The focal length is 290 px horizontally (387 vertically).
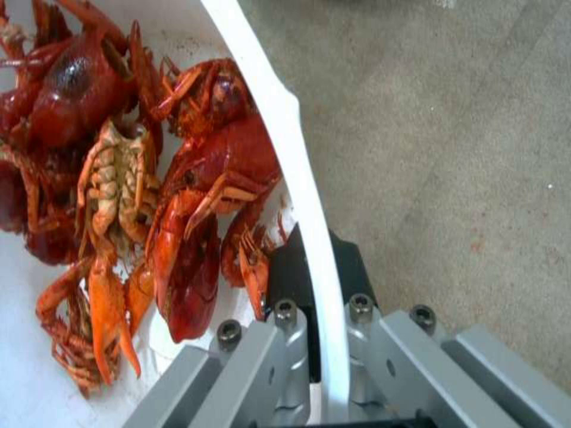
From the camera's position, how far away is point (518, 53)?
1.920 feet

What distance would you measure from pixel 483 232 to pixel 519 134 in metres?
0.16

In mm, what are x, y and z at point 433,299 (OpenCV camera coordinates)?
(324, 139, 637)

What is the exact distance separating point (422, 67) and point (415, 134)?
110 millimetres

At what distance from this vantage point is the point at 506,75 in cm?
59.3

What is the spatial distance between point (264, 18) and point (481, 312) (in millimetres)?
702

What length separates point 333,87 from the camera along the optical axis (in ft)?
2.28

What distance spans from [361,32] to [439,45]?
0.17 meters

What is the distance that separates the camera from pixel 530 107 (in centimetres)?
58.0

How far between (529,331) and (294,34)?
70.1cm

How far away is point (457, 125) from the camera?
0.62 metres

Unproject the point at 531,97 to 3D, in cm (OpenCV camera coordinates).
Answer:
(49.1, -17.8, 57.9)

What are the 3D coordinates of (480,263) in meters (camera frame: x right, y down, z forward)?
(0.409, 0.075, 0.608)

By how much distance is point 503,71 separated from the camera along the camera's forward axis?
594 millimetres

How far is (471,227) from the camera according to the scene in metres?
0.61

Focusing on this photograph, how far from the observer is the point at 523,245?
0.59 m

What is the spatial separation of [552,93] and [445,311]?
1.263 feet

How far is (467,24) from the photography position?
611 millimetres
